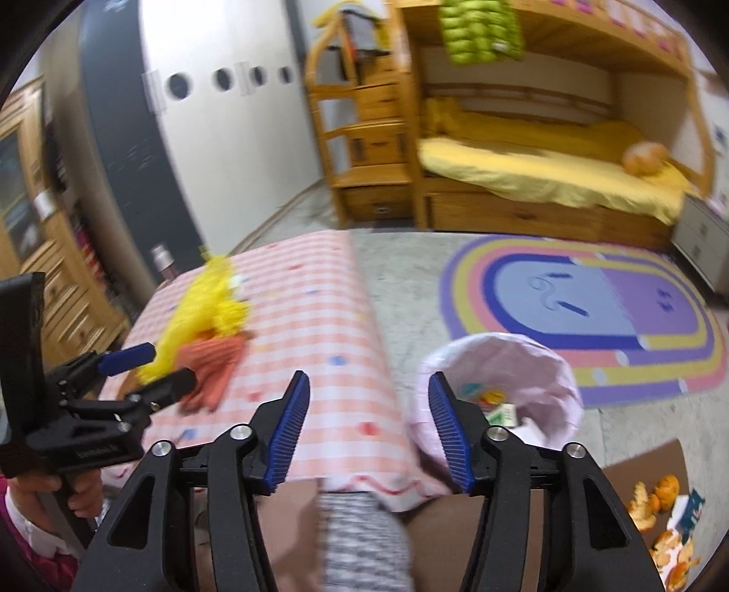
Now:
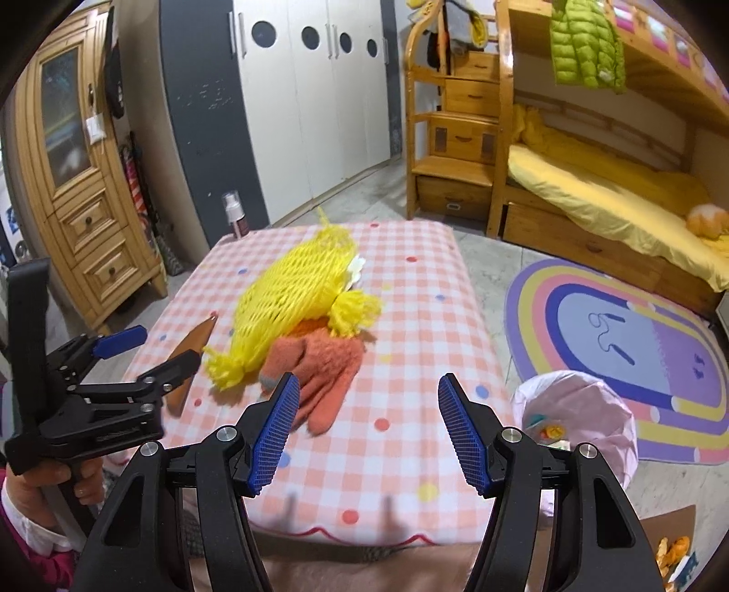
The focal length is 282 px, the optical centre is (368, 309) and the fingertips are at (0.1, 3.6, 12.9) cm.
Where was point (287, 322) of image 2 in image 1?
[186, 335]
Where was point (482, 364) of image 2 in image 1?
[343, 339]
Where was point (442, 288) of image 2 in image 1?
[316, 284]
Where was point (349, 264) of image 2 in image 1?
[228, 283]
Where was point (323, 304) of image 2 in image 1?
[209, 317]
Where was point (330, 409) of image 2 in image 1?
[217, 392]
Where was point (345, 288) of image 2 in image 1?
[227, 301]
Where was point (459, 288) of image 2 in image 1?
[332, 281]
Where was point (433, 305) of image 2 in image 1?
[305, 300]
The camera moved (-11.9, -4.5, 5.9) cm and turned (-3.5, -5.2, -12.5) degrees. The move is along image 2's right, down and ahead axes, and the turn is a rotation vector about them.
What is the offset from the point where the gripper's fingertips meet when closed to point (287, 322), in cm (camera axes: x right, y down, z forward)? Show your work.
Same point in image 1: (186, 335)
Lens distortion: too large to triangulate
Estimated depth ≈ 24.6 cm
Right of the camera ≈ -7.3 cm
Down from the camera ≈ 1.2 cm
From the fingertips = (right, down, depth) − fingertips = (-7.3, 1.2, 24.6) − (0.1, 3.6, 12.9) = (-7.4, -2.4, 11.7) cm
Is that point where the fingertips would close? no
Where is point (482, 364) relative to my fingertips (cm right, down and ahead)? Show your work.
Same point in image 1: (343, 339)
Lens distortion: too large to triangulate
Estimated depth ≈ 26.2 cm
Right of the camera ≈ 11.4 cm
Down from the camera ≈ 5.5 cm
From the fingertips = (right, down, depth) − fingertips = (11.4, 5.5, 26.2) − (0.1, 3.6, 12.9) = (11.3, 1.9, 13.3) cm
Is that point where the fingertips would close? no
